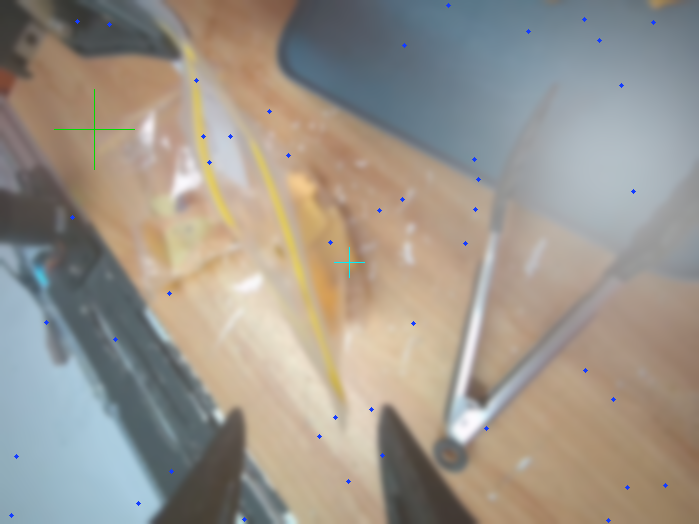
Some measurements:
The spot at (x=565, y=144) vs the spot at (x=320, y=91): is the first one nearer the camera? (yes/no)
Yes.
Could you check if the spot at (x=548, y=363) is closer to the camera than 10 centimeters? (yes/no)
No.
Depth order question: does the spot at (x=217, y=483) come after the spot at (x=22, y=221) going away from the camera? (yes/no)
No.
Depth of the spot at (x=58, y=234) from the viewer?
Depth: 35 centimeters.
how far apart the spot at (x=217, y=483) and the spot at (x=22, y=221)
Just about 45 centimeters.
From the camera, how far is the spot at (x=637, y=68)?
About 23 centimeters.
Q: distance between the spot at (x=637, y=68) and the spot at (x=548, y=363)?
Roughly 20 centimeters in a straight line.
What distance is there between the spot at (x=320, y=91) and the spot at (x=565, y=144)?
approx 21 centimeters
